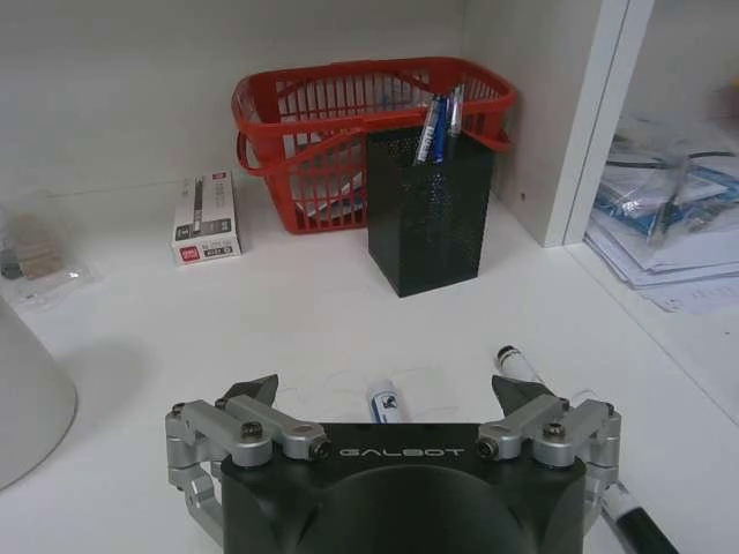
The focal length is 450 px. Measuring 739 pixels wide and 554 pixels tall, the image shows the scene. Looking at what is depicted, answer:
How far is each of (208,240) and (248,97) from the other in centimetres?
15.9

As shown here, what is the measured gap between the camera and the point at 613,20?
11.57 inches

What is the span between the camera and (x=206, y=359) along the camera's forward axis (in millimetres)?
315

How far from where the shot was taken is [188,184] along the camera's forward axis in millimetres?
484

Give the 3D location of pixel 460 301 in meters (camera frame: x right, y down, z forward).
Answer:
(0.074, 0.016, 0.352)

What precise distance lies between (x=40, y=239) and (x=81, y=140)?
13.6 cm

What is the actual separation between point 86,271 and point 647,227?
0.48 meters

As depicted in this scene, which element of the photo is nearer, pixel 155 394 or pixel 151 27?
pixel 155 394

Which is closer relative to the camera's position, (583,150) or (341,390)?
(341,390)

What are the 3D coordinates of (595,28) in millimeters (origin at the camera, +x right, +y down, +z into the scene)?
(152, -167, 297)

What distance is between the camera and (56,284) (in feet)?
1.26

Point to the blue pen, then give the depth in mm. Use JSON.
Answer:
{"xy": [383, 402], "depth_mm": 262}

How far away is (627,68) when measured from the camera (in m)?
0.32

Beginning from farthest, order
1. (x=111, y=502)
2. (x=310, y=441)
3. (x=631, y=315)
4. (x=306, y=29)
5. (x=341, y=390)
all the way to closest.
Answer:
(x=306, y=29), (x=631, y=315), (x=341, y=390), (x=111, y=502), (x=310, y=441)

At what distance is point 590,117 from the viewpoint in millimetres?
333

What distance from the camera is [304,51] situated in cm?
48.3

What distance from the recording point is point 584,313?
336mm

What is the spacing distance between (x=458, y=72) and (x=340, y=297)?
0.998 feet

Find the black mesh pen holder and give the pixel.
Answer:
(430, 210)
